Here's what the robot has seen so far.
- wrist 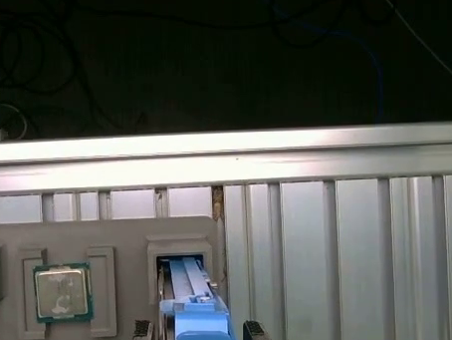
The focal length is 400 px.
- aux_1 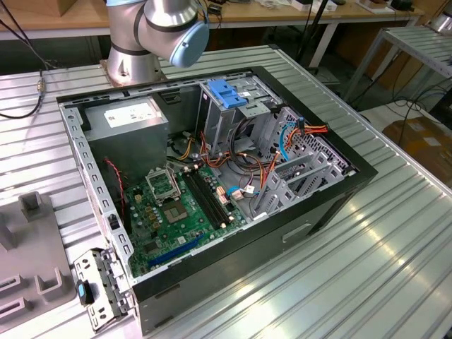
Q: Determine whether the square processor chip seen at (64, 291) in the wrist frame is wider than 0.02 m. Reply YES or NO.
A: YES
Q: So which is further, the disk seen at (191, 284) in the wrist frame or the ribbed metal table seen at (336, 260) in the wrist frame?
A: ribbed metal table
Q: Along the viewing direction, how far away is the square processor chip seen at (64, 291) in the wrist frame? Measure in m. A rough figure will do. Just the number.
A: 0.26
